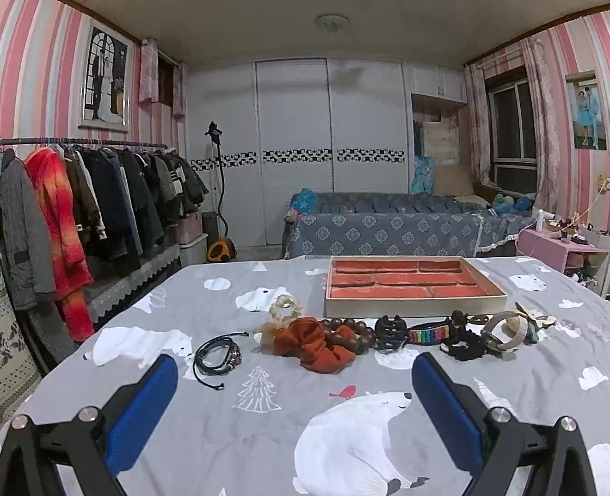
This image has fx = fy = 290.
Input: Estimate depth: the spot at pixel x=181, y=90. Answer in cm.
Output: Depth: 302.6 cm.
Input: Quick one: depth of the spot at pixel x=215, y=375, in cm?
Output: Roughly 31.2 cm from the viewpoint.
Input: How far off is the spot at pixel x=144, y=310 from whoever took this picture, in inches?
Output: 18.5 in or so.
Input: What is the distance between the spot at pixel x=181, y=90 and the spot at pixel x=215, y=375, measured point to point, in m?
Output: They're about 3.799 m apart.
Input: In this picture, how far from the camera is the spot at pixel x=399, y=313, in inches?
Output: Estimated at 17.1 in.
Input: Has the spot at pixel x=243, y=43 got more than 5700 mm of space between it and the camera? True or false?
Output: false
